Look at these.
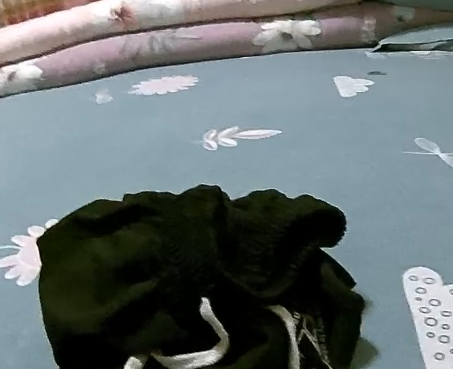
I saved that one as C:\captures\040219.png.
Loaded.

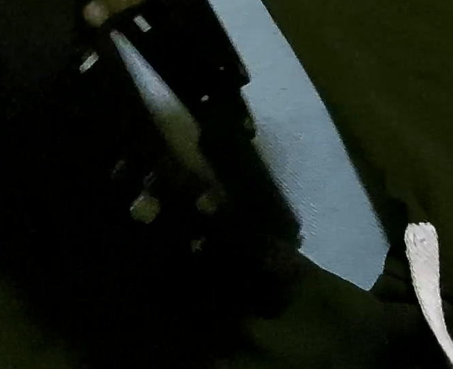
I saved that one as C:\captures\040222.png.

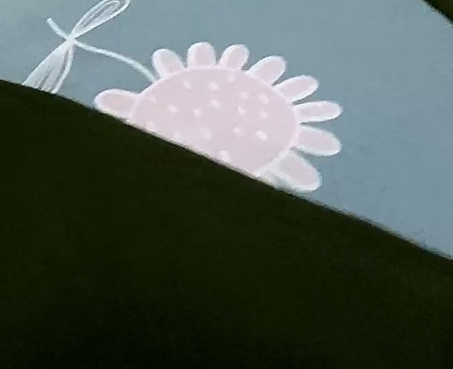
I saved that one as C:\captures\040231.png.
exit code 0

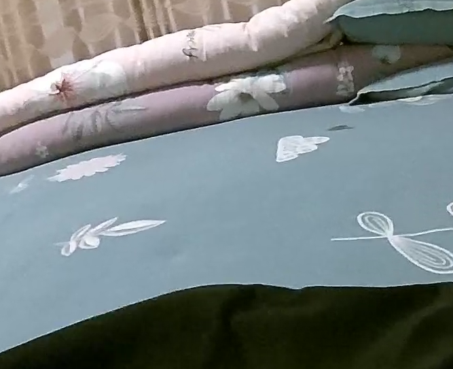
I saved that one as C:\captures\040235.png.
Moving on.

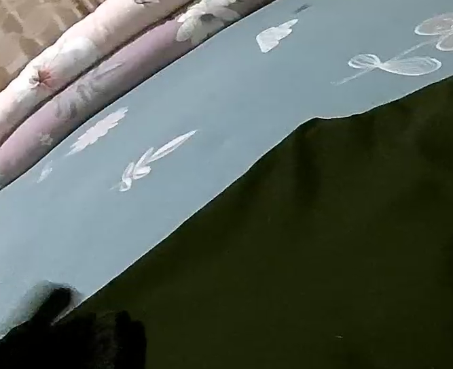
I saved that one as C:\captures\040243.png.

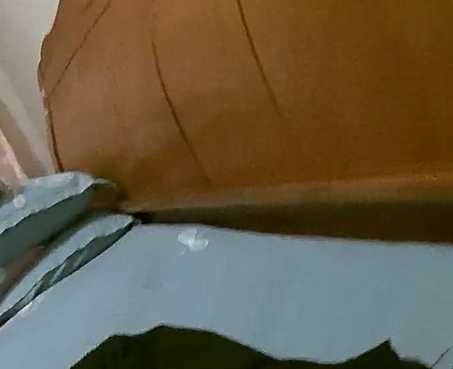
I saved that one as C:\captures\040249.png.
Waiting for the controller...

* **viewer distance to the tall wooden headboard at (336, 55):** 443 mm.
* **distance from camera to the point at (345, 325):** 377 mm.
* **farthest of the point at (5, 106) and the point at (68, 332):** The point at (5, 106).
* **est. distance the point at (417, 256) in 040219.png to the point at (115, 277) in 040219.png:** 251 mm.
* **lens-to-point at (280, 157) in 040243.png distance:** 354 mm.
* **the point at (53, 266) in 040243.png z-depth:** 520 mm.
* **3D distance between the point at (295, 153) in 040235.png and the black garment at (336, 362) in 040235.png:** 433 mm.
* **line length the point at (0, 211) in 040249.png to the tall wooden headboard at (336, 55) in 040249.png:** 898 mm.
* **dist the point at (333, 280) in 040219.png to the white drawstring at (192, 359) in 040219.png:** 107 mm.
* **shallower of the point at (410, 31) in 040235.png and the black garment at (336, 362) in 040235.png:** The black garment at (336, 362) in 040235.png.
